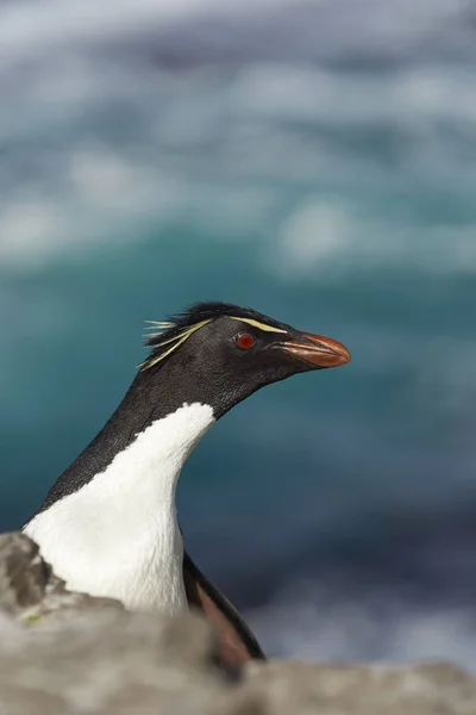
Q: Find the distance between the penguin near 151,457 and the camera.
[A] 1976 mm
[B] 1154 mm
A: [B]
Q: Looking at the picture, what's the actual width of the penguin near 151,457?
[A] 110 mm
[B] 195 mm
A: [B]
